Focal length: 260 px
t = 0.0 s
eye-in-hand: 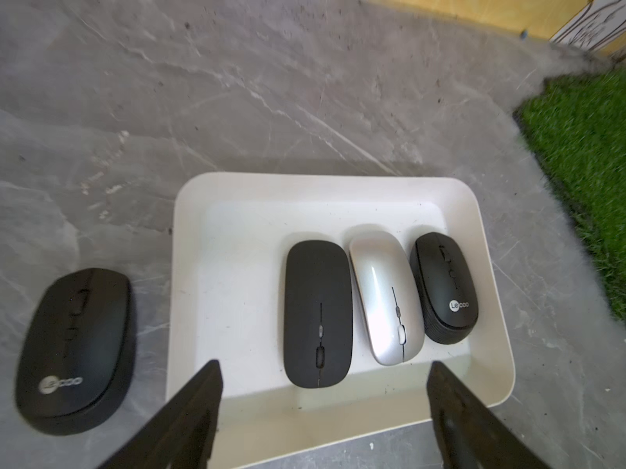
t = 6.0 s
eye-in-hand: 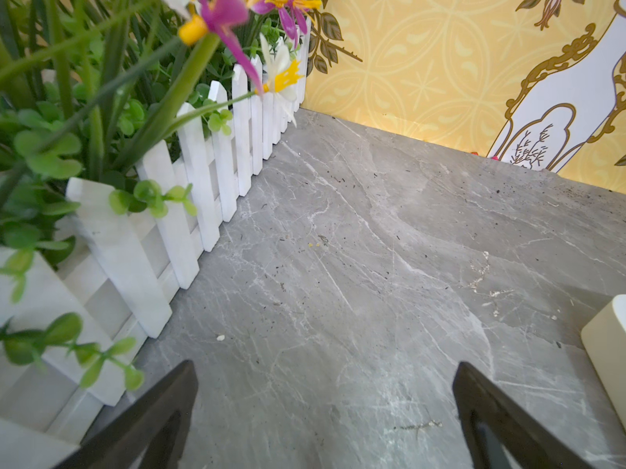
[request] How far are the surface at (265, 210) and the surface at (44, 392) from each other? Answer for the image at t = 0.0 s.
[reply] approximately 7.1 inches
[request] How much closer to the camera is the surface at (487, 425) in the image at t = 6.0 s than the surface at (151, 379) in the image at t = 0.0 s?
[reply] 5.0 inches
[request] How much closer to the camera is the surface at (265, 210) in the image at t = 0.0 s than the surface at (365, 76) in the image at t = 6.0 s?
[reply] 6.8 inches
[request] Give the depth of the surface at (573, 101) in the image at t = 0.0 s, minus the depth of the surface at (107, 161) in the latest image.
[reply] 10.2 inches
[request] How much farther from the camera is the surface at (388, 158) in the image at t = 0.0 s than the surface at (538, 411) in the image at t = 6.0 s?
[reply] 4.3 inches
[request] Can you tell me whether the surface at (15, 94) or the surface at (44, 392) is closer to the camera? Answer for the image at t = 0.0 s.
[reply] the surface at (44, 392)
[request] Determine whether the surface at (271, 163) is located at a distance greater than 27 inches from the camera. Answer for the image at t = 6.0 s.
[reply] no
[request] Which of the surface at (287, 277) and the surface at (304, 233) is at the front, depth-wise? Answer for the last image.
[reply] the surface at (287, 277)
